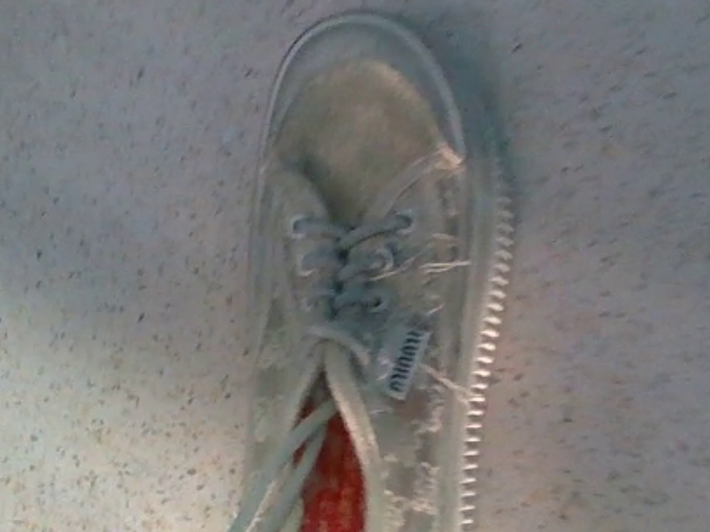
Q: distance between the point at (182, 70) and the sneaker near (368, 370)? Round it. about 21 centimeters
Q: distance between the point at (220, 341) and the point at (262, 433)? Round it. about 9 centimeters
Q: distance between the point at (555, 412) and the point at (393, 185)? Round it. about 11 centimeters
Q: distance between the point at (604, 414) and the point at (414, 344)? Round it. about 8 centimeters
Tell me the distance from the viewpoint to the sneaker near (368, 370). Round it. about 21 centimeters
please estimate depth for the point at (262, 433)
Round it. about 23 centimeters
Farther one, the point at (220, 341) or the point at (555, 412)? the point at (220, 341)
